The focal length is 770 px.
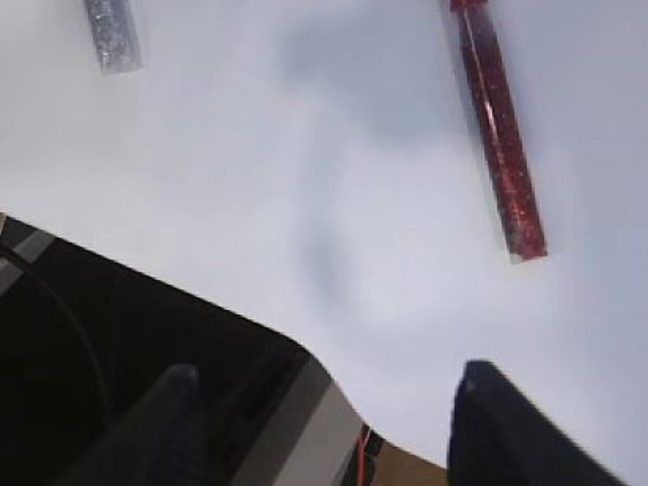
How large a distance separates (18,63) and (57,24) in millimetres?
24

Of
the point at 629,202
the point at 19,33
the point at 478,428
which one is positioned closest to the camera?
the point at 478,428

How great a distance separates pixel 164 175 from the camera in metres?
0.318

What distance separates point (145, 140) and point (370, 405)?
14.3 cm

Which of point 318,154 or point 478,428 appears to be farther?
point 318,154

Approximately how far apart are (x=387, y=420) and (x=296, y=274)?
7.1 centimetres

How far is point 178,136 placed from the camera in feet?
1.034

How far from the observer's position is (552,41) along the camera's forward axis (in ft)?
0.945

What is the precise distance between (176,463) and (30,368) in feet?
1.877

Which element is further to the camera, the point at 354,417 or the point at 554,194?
the point at 354,417

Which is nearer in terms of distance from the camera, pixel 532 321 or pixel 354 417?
pixel 532 321

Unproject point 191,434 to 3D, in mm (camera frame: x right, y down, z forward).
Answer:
(-18, 26, 107)

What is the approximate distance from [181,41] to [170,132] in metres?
0.037

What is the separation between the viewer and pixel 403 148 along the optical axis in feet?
0.992

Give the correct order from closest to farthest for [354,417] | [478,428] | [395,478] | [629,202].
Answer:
[478,428] → [629,202] → [354,417] → [395,478]

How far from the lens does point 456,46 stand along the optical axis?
29.3 centimetres

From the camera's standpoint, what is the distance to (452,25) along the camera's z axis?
292 millimetres

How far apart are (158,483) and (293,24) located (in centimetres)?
23.9

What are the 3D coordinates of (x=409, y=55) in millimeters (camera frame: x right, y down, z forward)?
(33, -72, 297)

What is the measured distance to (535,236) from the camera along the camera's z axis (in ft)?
0.953

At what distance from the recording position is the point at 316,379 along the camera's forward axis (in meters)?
0.844

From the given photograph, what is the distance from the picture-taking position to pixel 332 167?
30.8 cm

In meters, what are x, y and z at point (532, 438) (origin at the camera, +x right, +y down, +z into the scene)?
(0.025, 0.023, 0.094)
